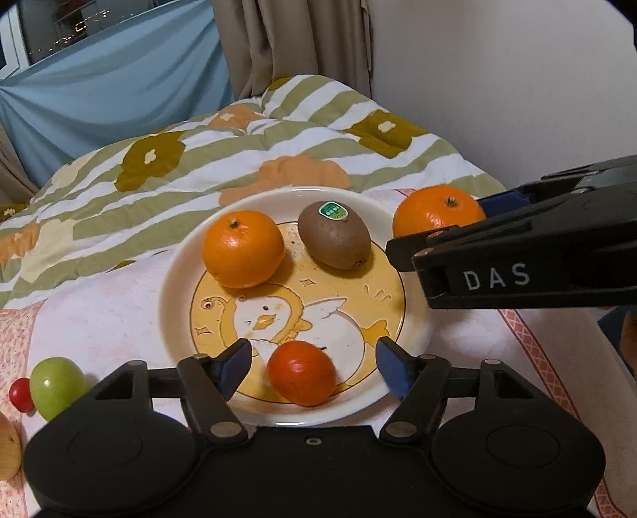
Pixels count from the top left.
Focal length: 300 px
The depth offset of the surface at (284, 24) relative to the surface at (222, 345) is 0.609 metres.
Of the surface at (407, 312) and the surface at (198, 95), the one nearer the lens is the surface at (407, 312).
Along the camera's viewing axis, the cream duck-print plate at (175, 279) is 0.215 metres out.
From the surface at (174, 145) to the cream duck-print plate at (175, 279) it is 0.696 metres.
